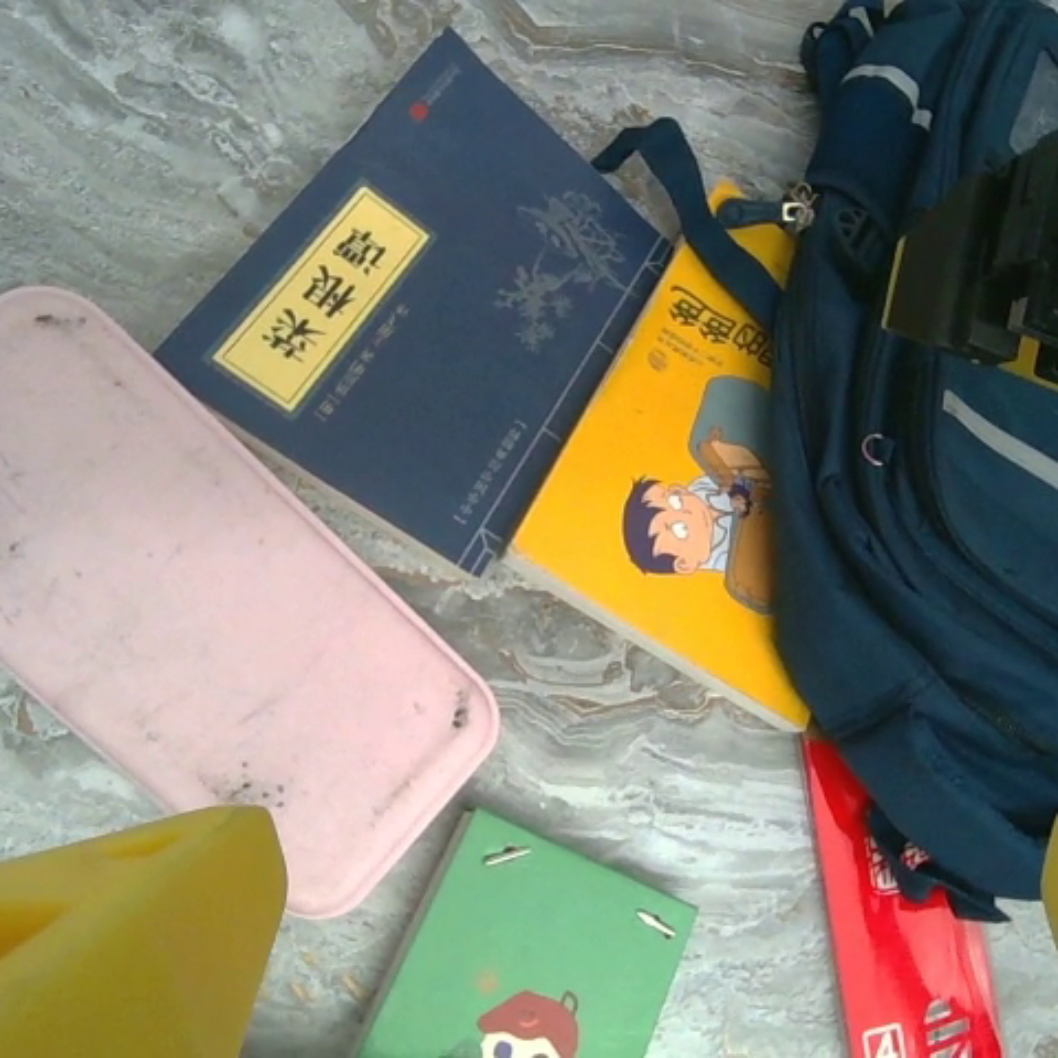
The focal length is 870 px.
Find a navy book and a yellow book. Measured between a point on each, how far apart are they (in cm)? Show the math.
Navy book: pixel (415, 336), depth ≈ 32.6 cm
Yellow book: pixel (646, 527), depth ≈ 34.3 cm
Offset across the image ≈ 11.3 cm
Depth offset = 34.3 - 32.6 = 1.7 cm
Straight-line distance = √(offset across the image² + depth offset²) = √(11.3² + 1.7²) = 11.4 cm
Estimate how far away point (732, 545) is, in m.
0.360
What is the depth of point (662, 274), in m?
0.388
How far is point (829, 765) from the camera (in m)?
0.363
